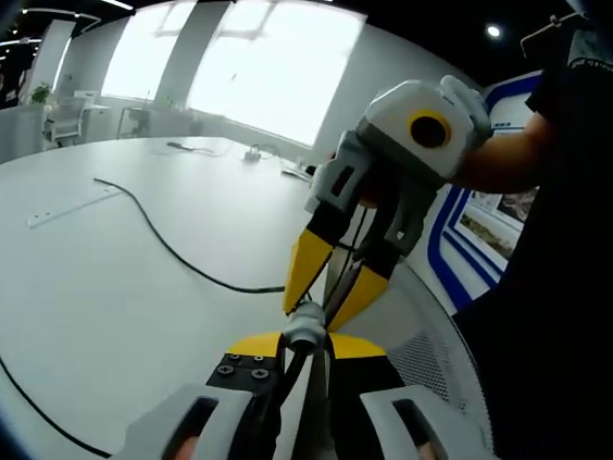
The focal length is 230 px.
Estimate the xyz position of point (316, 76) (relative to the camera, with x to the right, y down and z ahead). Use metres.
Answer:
(0.116, -1.665, 2.107)

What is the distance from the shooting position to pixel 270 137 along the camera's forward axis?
2403 millimetres

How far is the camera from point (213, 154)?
1209 mm

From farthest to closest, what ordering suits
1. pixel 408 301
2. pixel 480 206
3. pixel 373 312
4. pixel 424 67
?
pixel 424 67 → pixel 480 206 → pixel 373 312 → pixel 408 301

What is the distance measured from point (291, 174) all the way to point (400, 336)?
1316 millimetres

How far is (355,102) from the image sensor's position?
2.082 metres

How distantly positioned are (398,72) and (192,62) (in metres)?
2.578

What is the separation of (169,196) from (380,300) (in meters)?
0.590

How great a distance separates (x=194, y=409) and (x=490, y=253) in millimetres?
1852

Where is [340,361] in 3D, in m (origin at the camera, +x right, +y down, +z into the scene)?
(0.014, 0.053, 0.082)

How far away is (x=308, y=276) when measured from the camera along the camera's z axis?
0.134 metres

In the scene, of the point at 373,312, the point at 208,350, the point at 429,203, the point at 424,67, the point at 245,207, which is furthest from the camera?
the point at 424,67

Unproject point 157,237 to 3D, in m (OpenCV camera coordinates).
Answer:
(-0.298, 0.015, 0.391)

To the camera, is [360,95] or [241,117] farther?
[241,117]

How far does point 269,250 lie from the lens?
0.524 m

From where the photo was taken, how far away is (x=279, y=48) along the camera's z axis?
6.738 feet

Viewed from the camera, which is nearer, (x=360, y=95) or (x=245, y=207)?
(x=245, y=207)

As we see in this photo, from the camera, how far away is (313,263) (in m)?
0.135

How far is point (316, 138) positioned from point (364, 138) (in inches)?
91.37

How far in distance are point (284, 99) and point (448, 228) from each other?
2178mm

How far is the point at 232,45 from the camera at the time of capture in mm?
2119

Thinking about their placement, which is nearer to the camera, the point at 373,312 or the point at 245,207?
the point at 373,312

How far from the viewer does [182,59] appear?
7.227ft
